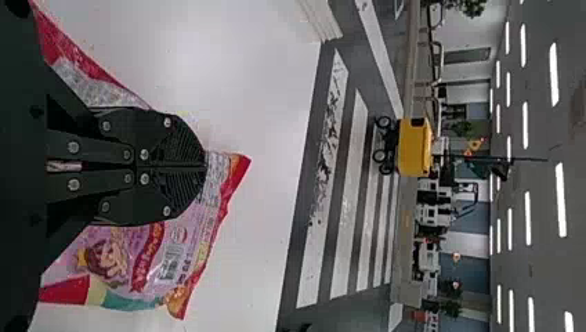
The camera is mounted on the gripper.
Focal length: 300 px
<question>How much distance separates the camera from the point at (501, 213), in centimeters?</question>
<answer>993.6 cm</answer>
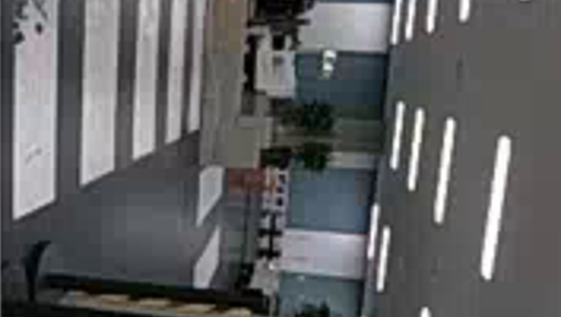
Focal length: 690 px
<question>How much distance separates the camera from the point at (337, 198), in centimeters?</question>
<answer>1409.7 cm</answer>
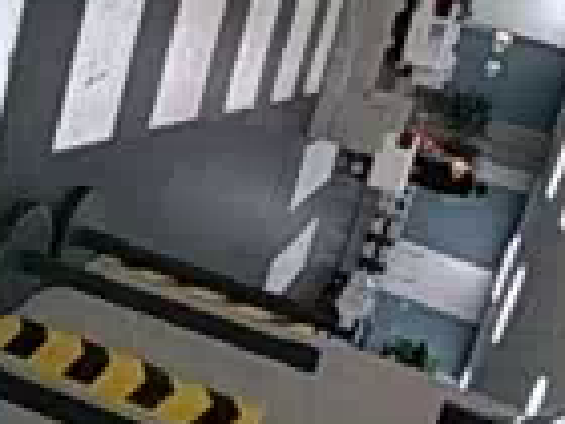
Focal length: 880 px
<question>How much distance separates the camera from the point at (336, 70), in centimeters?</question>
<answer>657.5 cm</answer>
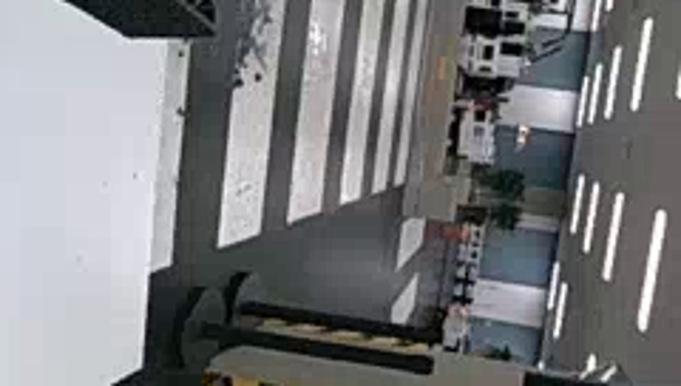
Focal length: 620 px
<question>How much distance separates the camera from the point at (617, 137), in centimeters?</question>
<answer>865.5 cm</answer>
